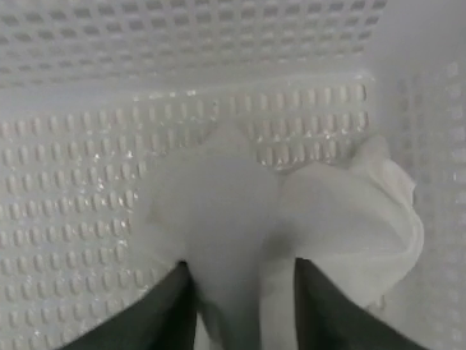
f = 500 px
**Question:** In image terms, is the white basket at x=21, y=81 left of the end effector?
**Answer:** Yes

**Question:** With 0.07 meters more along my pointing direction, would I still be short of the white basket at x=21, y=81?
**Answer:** Yes

